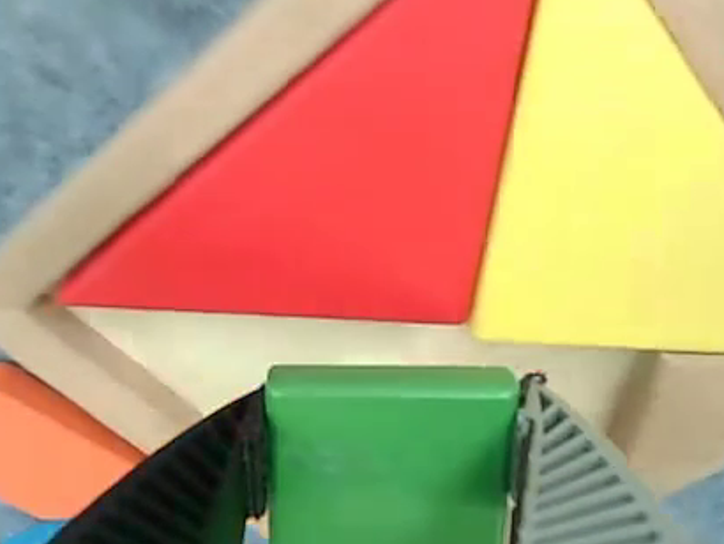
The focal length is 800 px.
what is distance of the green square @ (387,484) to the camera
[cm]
about 11.5 cm
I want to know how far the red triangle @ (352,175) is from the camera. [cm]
about 11.6 cm
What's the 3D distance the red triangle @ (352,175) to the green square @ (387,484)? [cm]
about 4.5 cm
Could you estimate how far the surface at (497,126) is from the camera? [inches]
about 4.4 in
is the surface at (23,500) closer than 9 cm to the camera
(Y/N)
N
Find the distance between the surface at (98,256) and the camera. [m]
about 0.123 m
